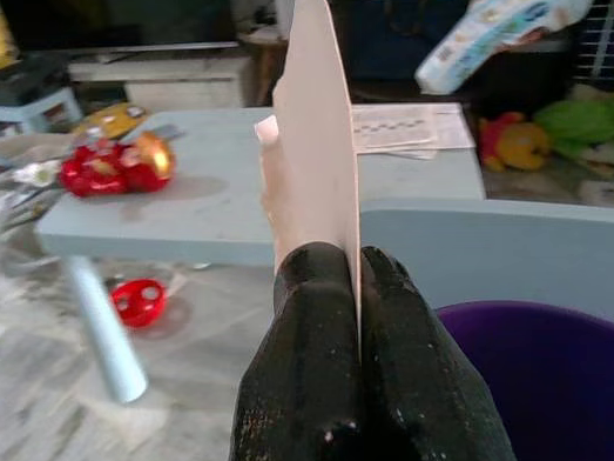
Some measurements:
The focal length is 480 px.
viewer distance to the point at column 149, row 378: 106.9 centimetres.
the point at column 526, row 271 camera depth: 40.9 centimetres.
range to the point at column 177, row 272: 135.6 centimetres.
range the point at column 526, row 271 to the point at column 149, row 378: 90.4 centimetres.
